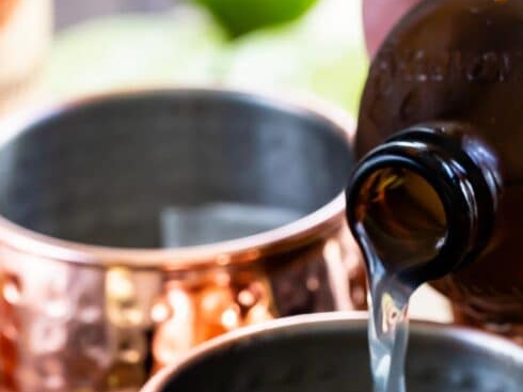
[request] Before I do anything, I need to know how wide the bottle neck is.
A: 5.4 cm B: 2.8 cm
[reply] B: 2.8 cm
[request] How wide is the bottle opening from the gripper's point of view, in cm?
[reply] 1.9 cm
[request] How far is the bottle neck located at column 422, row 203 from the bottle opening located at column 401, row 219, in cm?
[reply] 0.5 cm
